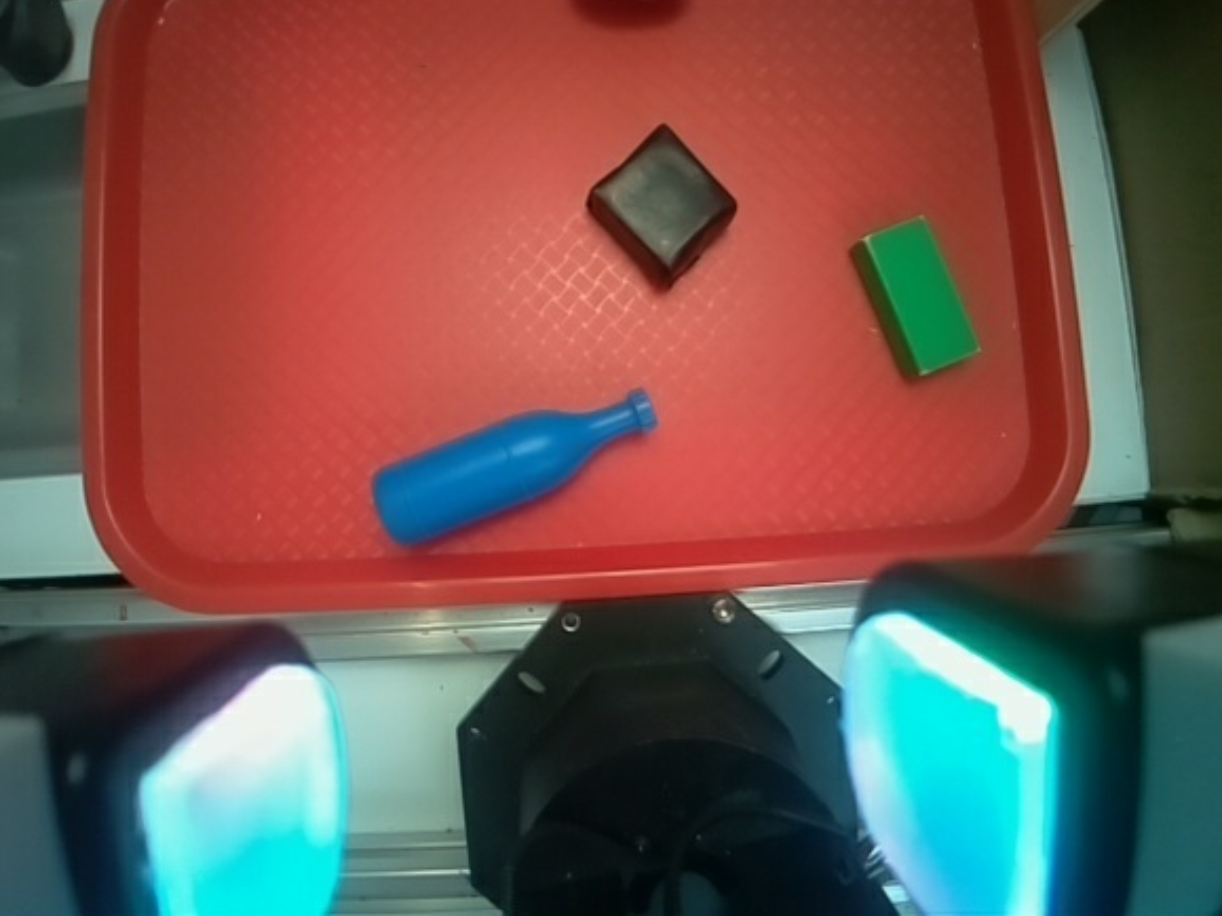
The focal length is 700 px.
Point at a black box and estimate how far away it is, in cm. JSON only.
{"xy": [661, 205], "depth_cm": 28.8}
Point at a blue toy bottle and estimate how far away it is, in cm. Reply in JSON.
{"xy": [505, 471], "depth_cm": 27.1}
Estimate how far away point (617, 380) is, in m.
0.301
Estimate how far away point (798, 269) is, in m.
0.305
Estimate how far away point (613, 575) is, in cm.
27.5
